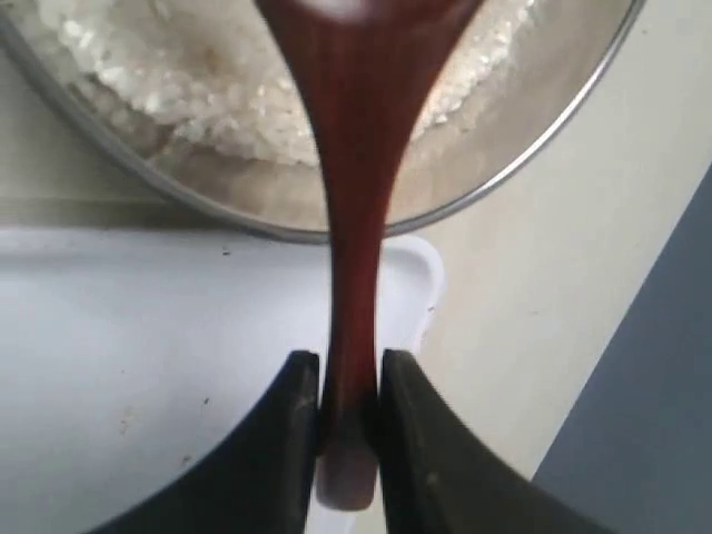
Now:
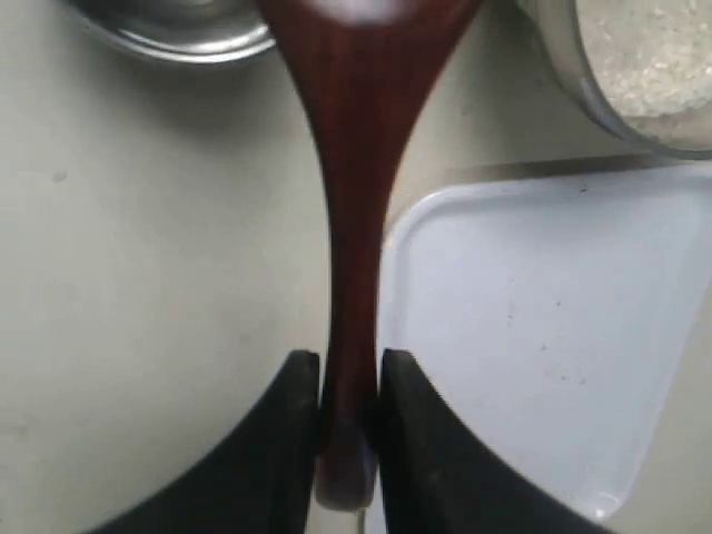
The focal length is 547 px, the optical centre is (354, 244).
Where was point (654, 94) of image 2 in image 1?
[277, 124]
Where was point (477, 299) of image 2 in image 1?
[58, 400]
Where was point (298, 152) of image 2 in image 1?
out of view
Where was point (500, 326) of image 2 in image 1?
[105, 436]
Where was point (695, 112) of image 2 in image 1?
hidden
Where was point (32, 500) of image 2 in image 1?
out of view
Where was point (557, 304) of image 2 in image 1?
[206, 400]
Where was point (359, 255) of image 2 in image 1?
moved
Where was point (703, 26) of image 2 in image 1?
hidden
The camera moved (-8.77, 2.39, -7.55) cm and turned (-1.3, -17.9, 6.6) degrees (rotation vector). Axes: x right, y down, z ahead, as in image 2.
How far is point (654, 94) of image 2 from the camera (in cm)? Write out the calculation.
Match in image 1: (277, 124)
Lens distortion: small
Corrected for the turn = (277, 124) rotated by (1.3, 17.9, -6.6) degrees = (435, 110)
Disparity in x = 435 - 654 = -219 px
Pixels from centre = 435 - 354 = 81 px
Depth = (focal length * move right - pixels from centre * move ahead) / disparity = (547 * (-8.77) - 81 * (-7.55)) / (-219) = (-4797.19 - (-611.55)) / (-219) = -4185.64 / (-219) = 19.1 cm
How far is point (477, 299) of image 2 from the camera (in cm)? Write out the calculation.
Match in image 1: (58, 400)
Lens distortion: small
Corrected for the turn = (58, 400) rotated by (1.3, 17.9, -6.6) degrees = (270, 392)
Disparity in x = 270 - 477 = -207 px
Pixels from centre = 270 - 354 = -84 px
Depth = (focal length * move right - pixels from centre * move ahead) / disparity = (547 * (-8.77) - (-84) * (-7.55)) / (-207) = (-4797.19 - 634.2) / (-207) = -5431.39 / (-207) = 26.2 cm
